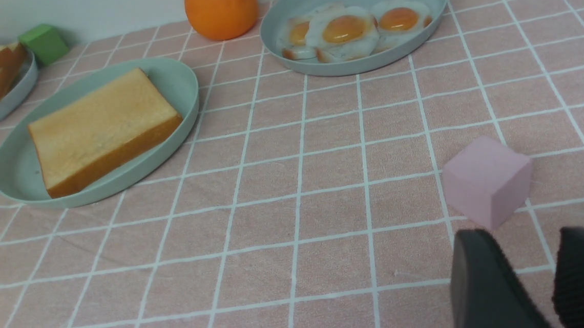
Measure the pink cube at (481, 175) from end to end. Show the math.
True size ≈ 5.1 cm
Endpoints: (454, 156), (522, 204)
Size in the image = √((522 - 454)² + (204 - 156)²) = 83 px
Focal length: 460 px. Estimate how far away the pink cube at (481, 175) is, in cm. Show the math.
Depth = focal length · true size / size in the image = 460 · 5.1 / 83 = 28.3 cm
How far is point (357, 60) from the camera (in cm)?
41.0
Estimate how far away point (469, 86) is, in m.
0.375
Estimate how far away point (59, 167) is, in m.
0.378
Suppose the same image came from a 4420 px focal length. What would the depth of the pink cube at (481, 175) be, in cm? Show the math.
Depth = focal length · true size / size in the image = 4420 · 5.1 / 83 = 271.6 cm
